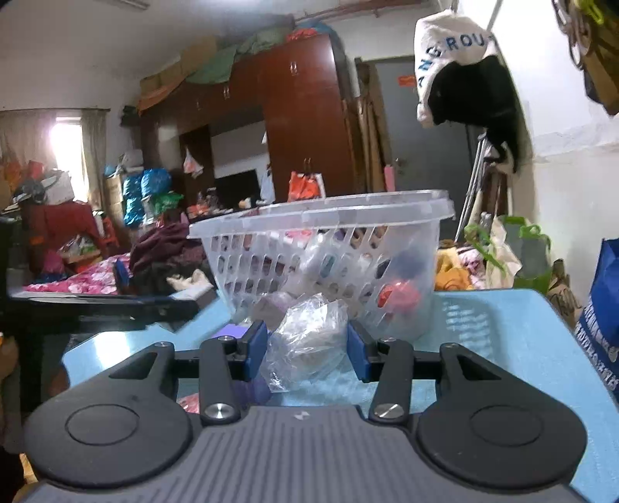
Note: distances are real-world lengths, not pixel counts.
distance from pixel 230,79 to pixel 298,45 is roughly 0.80 m
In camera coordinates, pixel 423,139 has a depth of 2.34 m.
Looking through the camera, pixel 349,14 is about 2.27 m away.
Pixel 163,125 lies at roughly 2.97 m from the camera.
